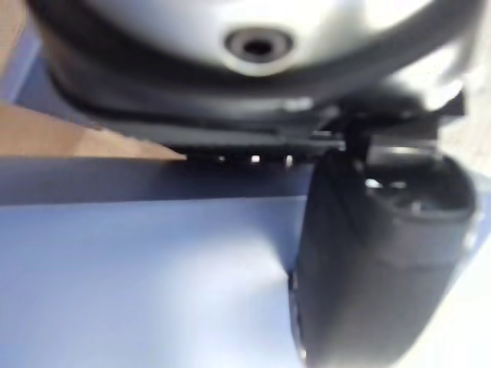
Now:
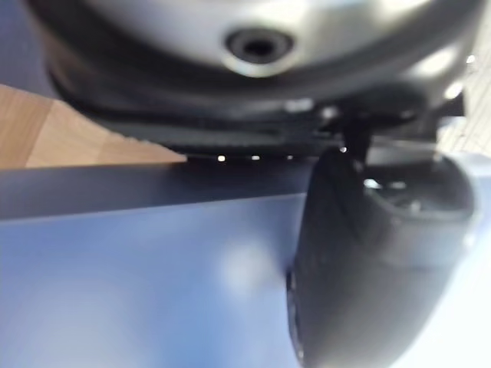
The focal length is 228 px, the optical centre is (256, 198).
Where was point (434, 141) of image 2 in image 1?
on the gripper
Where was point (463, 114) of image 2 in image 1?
on the gripper
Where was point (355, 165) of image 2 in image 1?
on the gripper
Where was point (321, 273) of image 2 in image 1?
on the gripper
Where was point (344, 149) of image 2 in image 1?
on the gripper
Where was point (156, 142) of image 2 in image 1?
on the gripper
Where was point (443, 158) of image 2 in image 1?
on the gripper
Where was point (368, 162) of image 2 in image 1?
on the gripper
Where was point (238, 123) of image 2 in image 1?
on the gripper
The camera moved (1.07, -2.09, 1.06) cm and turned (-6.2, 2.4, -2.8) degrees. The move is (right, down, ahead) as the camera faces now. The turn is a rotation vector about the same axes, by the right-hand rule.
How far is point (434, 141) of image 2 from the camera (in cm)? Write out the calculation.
Match in image 1: it moves with the camera, so can't triangulate
Depth by eye: about 4.5 cm
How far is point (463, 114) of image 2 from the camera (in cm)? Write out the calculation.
Match in image 1: it moves with the camera, so can't triangulate
Depth by eye: about 4.5 cm
